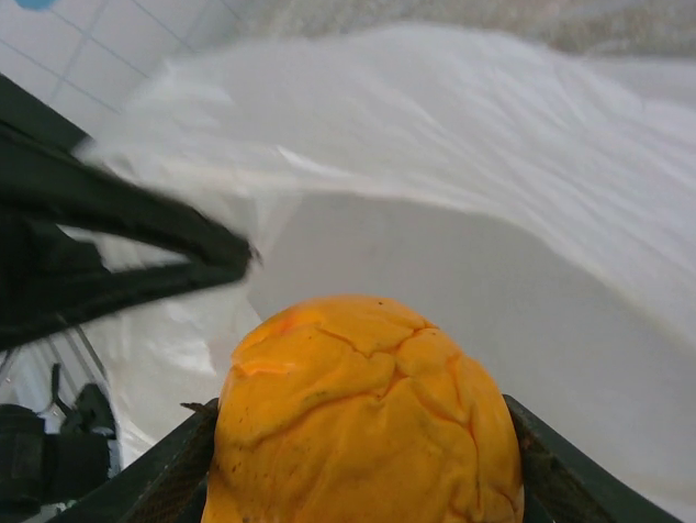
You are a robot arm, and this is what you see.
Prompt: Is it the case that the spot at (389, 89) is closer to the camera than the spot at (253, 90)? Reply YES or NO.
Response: YES.

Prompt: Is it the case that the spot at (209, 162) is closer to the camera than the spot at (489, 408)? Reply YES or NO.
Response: NO.

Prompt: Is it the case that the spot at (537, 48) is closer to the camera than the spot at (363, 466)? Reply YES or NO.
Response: NO.

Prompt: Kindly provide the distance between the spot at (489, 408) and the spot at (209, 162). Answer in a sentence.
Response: The Euclidean distance from the spot at (489, 408) to the spot at (209, 162) measures 46.8 cm.

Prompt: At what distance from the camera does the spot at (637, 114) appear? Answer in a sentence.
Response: The estimated depth of the spot at (637, 114) from the camera is 28.6 cm.

